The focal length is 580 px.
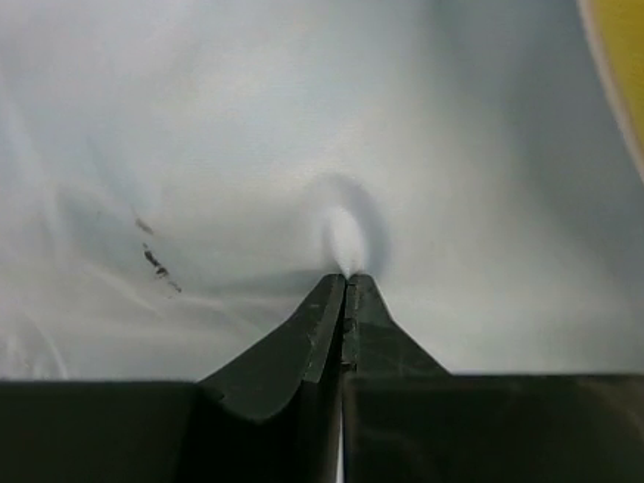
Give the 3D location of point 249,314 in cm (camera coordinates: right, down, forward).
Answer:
(-1.8, 1.8, 14.8)

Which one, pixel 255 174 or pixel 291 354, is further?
pixel 255 174

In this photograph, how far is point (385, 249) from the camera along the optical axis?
14.4 centimetres

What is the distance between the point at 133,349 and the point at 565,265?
0.113 m

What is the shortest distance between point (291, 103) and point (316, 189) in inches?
0.82

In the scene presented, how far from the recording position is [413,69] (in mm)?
131

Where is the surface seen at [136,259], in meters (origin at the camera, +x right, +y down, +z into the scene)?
(-0.045, 0.004, 0.143)

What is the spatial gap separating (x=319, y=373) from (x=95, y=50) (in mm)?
89

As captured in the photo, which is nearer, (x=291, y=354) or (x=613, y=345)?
(x=291, y=354)

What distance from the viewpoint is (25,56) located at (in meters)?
0.127

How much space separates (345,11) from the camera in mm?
127

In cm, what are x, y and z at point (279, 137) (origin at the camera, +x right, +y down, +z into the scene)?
(-1.0, -2.4, 13.5)

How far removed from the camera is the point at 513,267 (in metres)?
0.147

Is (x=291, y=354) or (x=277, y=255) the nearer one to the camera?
(x=291, y=354)

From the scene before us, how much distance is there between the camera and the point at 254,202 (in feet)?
0.457

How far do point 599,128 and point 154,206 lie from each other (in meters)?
0.109

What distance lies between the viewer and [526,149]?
0.450ft

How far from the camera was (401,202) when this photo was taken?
0.141 metres

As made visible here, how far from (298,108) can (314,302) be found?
0.046 m

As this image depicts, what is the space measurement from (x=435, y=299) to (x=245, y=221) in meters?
0.052

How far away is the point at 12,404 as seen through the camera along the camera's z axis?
0.035m
